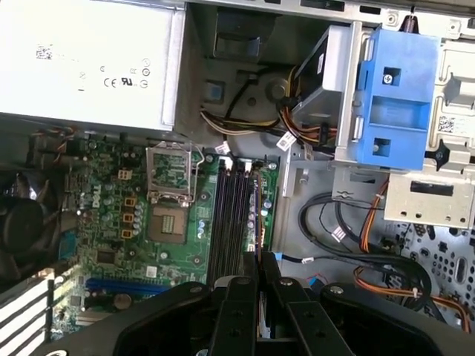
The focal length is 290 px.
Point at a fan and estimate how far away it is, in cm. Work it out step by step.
Pixel: (30, 204)
Edges: (30, 170), (30, 276)
Apparent size = 276 - 170 = 106 px
True size ≈ 9.1 cm
Distance from the camera = focal length · true size / apparent size = 290 · 9.1 / 106 = 24.9 cm
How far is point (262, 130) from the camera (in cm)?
33.0
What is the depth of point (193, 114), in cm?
26.3
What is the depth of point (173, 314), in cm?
9.6
